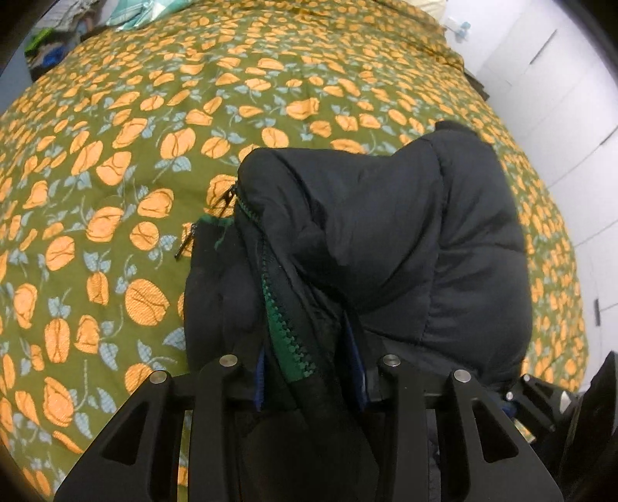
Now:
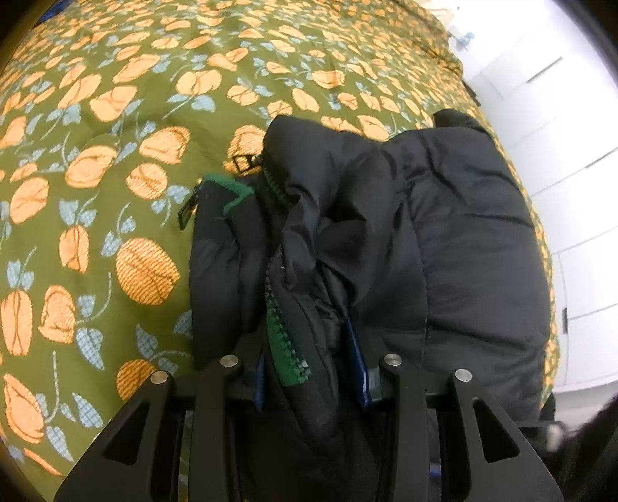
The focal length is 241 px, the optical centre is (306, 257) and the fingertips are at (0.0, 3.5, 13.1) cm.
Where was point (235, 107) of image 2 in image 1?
[209, 161]
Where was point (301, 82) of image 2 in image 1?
[273, 119]
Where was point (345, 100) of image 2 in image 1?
[317, 128]
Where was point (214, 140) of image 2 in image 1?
[194, 193]
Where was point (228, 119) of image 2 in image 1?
[203, 173]
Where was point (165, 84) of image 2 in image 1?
[152, 150]
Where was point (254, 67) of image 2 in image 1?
[228, 115]
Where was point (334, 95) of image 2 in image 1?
[307, 126]
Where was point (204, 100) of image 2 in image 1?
[181, 161]
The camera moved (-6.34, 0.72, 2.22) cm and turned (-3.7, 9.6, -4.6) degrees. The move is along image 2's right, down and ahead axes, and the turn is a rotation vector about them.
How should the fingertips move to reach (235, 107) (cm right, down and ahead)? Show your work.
In image 1: (209, 161)
Lens distortion: significant, but it mostly cancels in the depth
With the camera's turn undone = (209, 161) rotated by (3.7, -9.6, 4.6) degrees = (164, 123)
Shift in x = 164 - 235 = -71 px
Pixels from centre = 164 - 306 = -142 px
Depth = (focal length * move right - pixels from centre * move ahead) / shift = (241 * (-6.34) - (-142) * 2.22) / (-71) = (-1527.94 - (-315.24)) / (-71) = -1212.7 / (-71) = 17.1 cm
Right of the camera ≈ -6.1 cm
Down from the camera ≈ -12.9 cm
From the fingertips = (right, down, depth) - fingertips = (-6.1, -12.9, 17.1) - (0.0, 3.5, 13.1) = (-6.1, -16.4, 4.0) cm
If I closed now, would that point be between the fingertips? no
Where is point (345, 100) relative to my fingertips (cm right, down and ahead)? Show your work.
In image 1: (317, 128)
Lens distortion: too large to triangulate
Depth ≈ 23.8 cm
Right of the camera ≈ 4.6 cm
Down from the camera ≈ -18.6 cm
From the fingertips = (right, down, depth) - fingertips = (4.6, -18.6, 23.8) - (0.0, 3.5, 13.1) = (4.6, -22.1, 10.7) cm
If I closed now, would that point be between the fingertips? no
